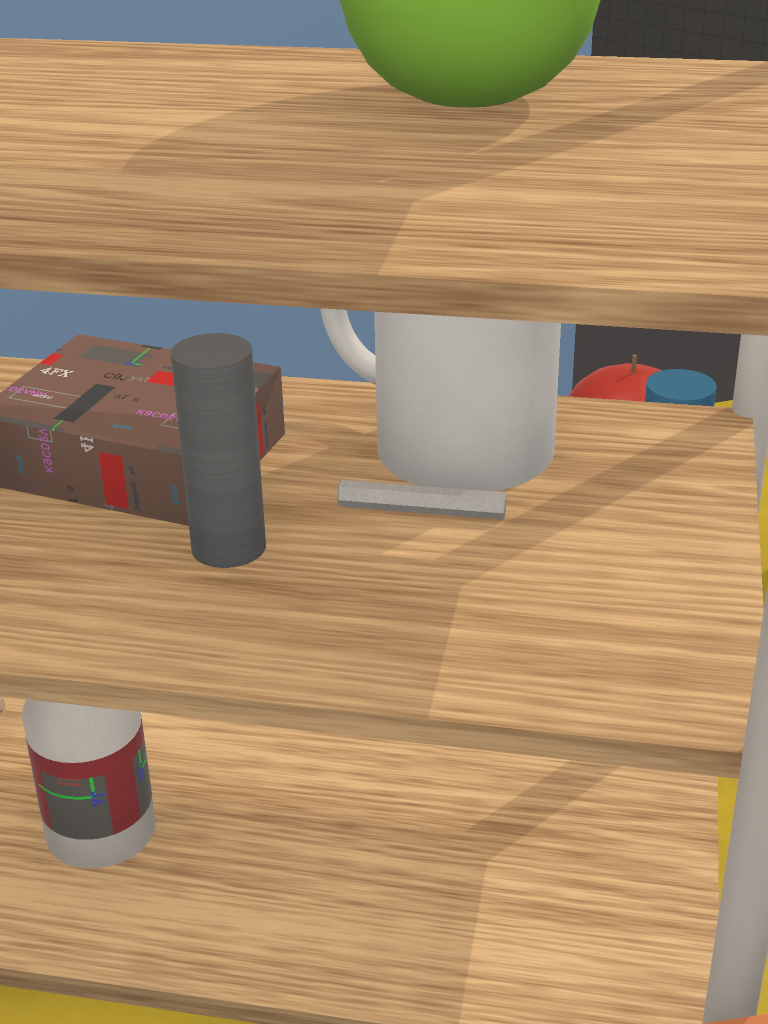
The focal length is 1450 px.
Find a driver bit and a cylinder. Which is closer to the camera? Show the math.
Driver bit: at (422, 499), depth ≈ 50.0 cm
Cylinder: at (219, 448), depth ≈ 45.3 cm
Depths: 45.3 < 50.0
Closer: cylinder
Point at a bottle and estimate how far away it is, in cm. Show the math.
Pixel: (90, 781)
Edge pixels: (35, 787), (148, 772)
Apparent size = √((148 − 35)² + (787 − 772)²) = 114 px
Physical size ≈ 4.1 cm
Depth = focal length × physical size ÷ apparent size = 1450 × 4.1 ÷ 114 = 52.1 cm
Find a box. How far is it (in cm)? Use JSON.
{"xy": [109, 428], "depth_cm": 49.8}
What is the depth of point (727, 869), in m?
0.416
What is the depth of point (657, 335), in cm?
252.0
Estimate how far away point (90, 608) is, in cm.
45.9
